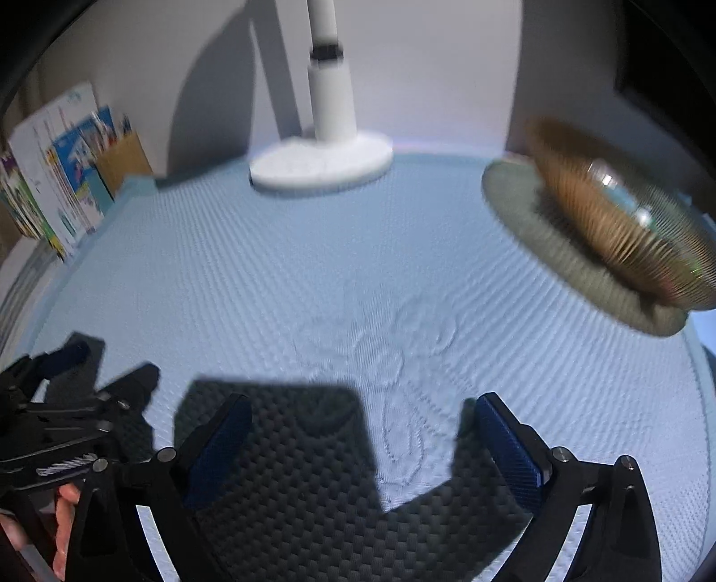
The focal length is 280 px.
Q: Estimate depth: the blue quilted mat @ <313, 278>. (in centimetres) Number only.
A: 14.9
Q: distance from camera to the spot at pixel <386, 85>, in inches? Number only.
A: 10.0
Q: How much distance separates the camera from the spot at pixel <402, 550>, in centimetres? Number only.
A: 7.0
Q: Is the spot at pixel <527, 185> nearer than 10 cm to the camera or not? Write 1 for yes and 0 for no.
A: 0
